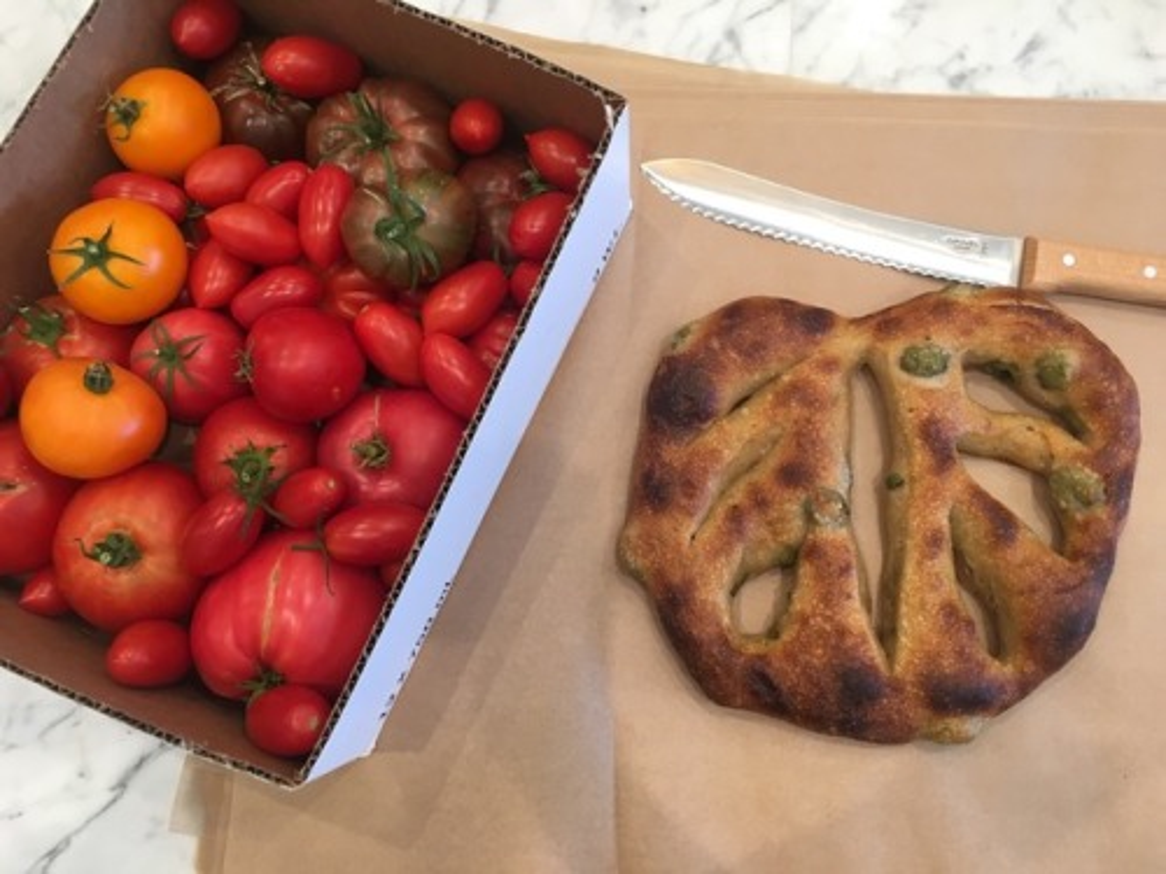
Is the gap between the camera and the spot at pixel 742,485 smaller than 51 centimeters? No
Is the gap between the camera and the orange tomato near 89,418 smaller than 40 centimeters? No
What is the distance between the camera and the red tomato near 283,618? 75.1 centimeters
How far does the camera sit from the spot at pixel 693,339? 83.4 centimeters
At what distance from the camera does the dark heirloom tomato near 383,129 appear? 81.1 centimeters
